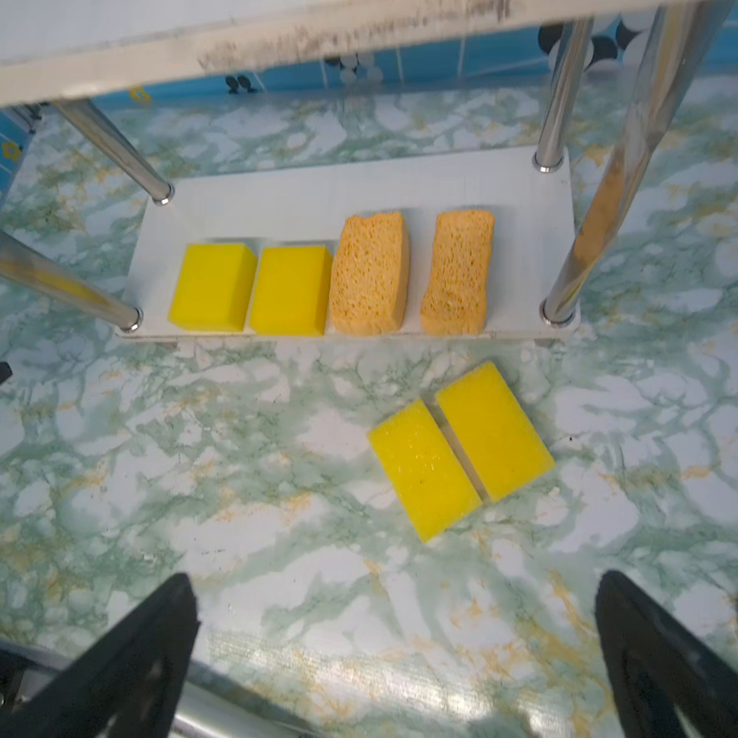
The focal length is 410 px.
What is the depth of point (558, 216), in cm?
40.8
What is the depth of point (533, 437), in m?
0.394
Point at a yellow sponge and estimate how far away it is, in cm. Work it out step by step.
Location: (499, 439)
Edges: (463, 449), (524, 412)
Size in pixels = sqrt((524 - 463)^2 + (449 - 412)^2) = 71 px
Physical size ≈ 6.8 cm
Depth = focal length * physical size / size in pixels = 410 * 6.8 / 71 = 39.3 cm
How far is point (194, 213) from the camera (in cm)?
50.0
